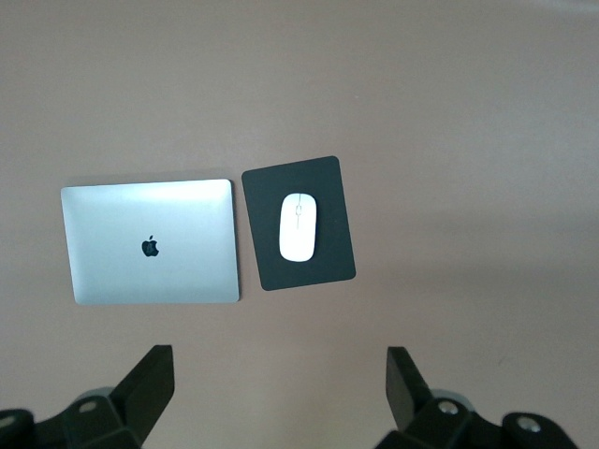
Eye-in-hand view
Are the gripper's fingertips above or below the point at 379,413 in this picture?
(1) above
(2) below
(1) above
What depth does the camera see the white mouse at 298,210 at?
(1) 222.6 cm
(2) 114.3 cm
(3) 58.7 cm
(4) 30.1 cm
(3) 58.7 cm
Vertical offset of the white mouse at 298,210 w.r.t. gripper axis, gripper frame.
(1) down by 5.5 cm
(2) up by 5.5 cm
(2) up by 5.5 cm
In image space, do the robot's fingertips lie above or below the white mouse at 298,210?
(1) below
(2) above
(1) below
